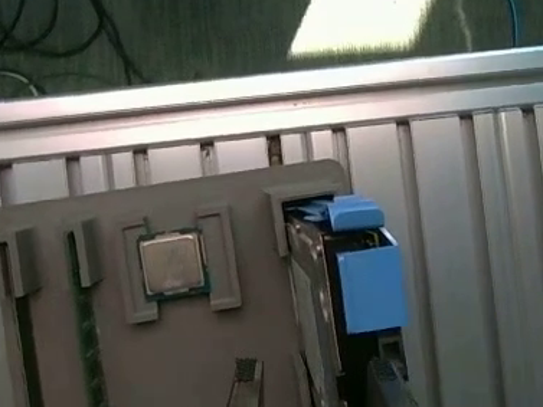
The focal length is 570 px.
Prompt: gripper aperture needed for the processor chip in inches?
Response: I'd say 1.4 in.

